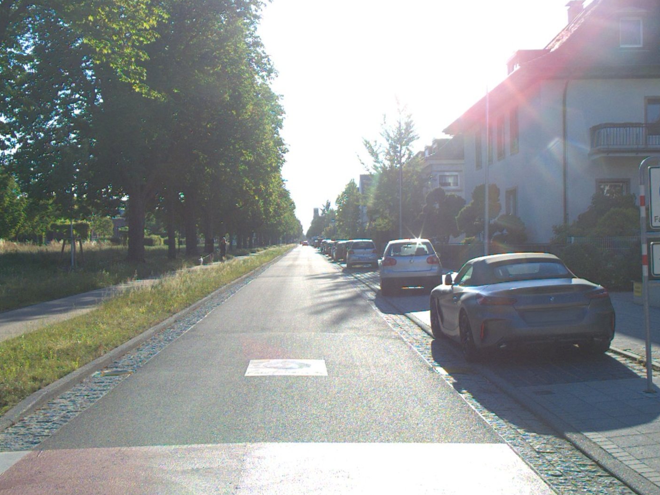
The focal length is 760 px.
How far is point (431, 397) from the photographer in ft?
25.8

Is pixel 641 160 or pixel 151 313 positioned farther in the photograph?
pixel 641 160

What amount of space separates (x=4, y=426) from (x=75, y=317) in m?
7.97

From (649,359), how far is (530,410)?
284cm

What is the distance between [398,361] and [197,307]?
359 inches

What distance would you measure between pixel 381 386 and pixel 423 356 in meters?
2.46

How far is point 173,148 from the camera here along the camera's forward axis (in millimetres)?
40880

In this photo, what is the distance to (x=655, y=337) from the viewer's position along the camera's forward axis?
1069cm

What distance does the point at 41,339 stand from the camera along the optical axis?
37.7 feet

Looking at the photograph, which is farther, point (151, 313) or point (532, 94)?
point (532, 94)

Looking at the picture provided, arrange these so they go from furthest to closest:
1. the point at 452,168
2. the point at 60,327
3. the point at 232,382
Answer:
the point at 452,168
the point at 60,327
the point at 232,382

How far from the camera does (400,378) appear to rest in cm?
879

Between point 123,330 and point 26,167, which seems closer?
point 123,330

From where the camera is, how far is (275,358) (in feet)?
33.2

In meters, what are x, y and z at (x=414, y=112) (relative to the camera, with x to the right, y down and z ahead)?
(6.27, -9.59, 56.93)

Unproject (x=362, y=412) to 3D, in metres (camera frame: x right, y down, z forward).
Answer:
(0.30, 1.44, 6.96)

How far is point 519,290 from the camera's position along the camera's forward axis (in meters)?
9.45

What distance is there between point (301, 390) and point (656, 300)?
370 inches

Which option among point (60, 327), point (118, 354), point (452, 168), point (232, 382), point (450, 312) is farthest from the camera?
point (452, 168)

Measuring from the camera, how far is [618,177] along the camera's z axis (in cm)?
3121

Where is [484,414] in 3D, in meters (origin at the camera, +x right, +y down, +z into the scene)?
(1.42, 1.46, 7.03)

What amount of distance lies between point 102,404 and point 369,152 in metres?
52.0

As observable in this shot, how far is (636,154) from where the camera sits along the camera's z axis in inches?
1184
